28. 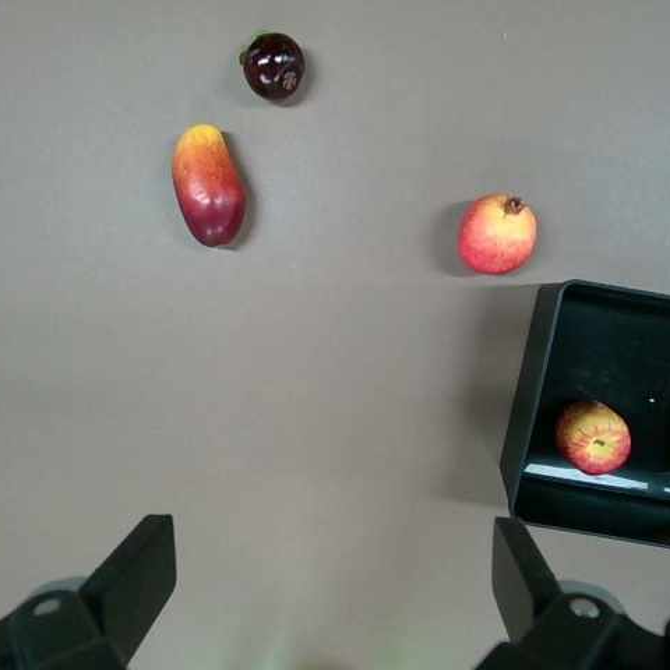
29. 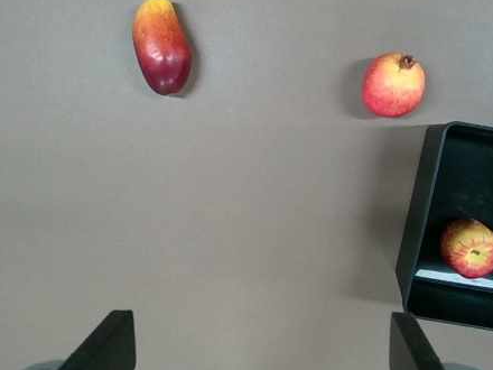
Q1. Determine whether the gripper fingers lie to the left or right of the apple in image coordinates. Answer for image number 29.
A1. left

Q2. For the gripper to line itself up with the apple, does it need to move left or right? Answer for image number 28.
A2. right

